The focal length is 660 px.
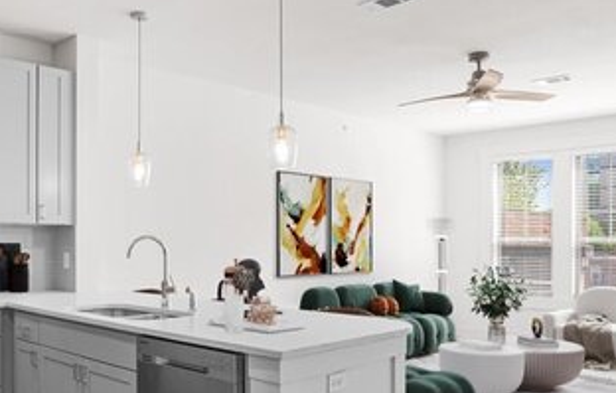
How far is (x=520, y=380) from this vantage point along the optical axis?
5.17 meters

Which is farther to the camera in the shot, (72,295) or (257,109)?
(257,109)

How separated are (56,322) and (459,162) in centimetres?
691

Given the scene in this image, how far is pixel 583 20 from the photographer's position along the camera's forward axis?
4684 millimetres

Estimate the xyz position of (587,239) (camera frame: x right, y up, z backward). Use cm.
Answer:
(315, -53, -838)

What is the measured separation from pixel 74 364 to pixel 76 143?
72.0 inches

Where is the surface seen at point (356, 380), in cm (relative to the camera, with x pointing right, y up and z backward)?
(18, -70, -255)

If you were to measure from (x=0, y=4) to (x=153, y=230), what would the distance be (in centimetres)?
208

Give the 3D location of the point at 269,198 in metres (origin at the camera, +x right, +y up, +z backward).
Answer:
(-0.39, -0.02, -6.40)

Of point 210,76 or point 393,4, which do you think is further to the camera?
point 210,76

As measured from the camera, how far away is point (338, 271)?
7.18m

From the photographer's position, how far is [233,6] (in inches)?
160

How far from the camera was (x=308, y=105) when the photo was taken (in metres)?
6.98

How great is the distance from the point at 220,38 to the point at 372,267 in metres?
3.89

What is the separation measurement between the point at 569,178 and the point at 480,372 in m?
4.16

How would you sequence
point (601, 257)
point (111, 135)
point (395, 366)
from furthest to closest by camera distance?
point (601, 257)
point (111, 135)
point (395, 366)

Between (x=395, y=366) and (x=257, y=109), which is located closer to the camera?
(x=395, y=366)

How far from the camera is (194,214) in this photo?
558 centimetres

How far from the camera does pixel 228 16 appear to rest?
4.23 metres

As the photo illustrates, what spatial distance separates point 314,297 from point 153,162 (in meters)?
2.14

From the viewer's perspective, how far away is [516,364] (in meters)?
5.08

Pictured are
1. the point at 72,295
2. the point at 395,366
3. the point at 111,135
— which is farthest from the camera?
the point at 111,135

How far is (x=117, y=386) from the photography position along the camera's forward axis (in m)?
2.78
